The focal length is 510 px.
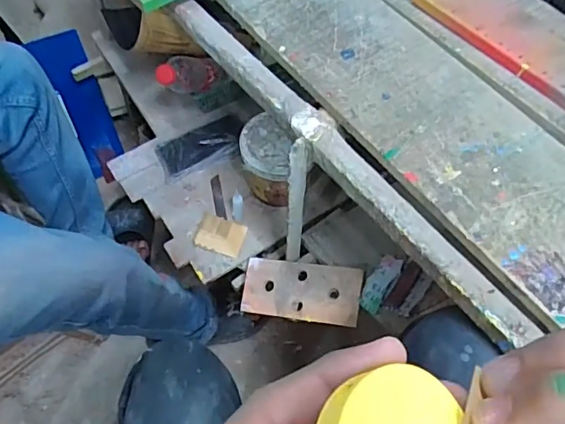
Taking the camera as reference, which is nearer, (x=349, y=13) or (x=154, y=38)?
(x=349, y=13)

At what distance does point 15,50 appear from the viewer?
749 millimetres

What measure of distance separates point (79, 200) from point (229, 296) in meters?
0.352

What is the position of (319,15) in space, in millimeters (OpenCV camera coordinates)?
(49, -263, 685)

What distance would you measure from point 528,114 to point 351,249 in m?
0.357

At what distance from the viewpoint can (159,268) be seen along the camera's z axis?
1167mm

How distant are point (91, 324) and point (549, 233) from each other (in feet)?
1.807

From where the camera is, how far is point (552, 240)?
508 mm

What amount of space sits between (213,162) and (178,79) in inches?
6.43

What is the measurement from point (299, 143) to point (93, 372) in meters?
0.746

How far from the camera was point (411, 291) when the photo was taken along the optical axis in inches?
30.78

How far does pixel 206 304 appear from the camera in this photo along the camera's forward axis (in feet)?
3.360

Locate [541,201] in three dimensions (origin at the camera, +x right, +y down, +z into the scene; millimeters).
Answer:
(269, -11, 531)

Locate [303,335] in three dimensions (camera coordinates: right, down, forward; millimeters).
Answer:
(44, 268, 1108)

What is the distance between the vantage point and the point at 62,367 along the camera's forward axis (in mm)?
1071

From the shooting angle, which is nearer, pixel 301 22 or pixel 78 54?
pixel 301 22

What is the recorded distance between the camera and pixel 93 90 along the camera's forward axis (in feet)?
3.866

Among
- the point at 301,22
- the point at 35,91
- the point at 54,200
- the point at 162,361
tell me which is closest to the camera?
the point at 162,361

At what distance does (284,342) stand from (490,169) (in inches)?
26.50

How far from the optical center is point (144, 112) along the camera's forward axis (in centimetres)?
102.8

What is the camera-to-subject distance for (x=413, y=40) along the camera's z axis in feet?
2.168

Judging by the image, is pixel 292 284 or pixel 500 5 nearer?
pixel 500 5

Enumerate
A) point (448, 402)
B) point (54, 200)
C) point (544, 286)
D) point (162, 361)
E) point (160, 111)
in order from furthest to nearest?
point (160, 111) → point (54, 200) → point (162, 361) → point (544, 286) → point (448, 402)
